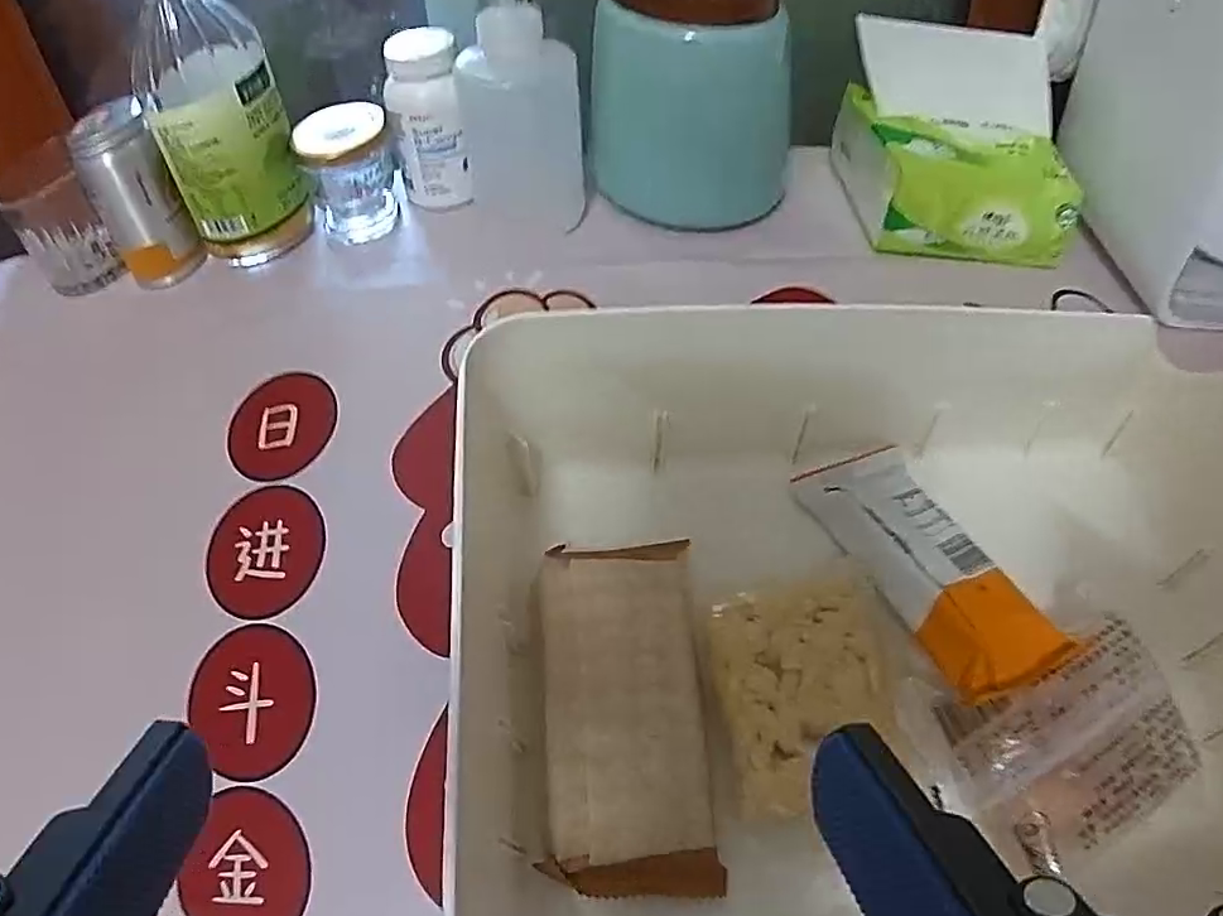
Would a small pan to the right move the white-and-orange sachet located at column 938, row 573 closer to the edge of the picture?
no
If the image is rotated 180 degrees, which side of the white-and-orange sachet located at column 938, row 573 does the brown paper-wrapped bar located at column 622, row 718 end up on: left or right?
right
Reading the image line by line, starting at the top like a page of text, which of the white-and-orange sachet located at column 938, row 573 or the brown paper-wrapped bar located at column 622, row 718 comes later?
the brown paper-wrapped bar
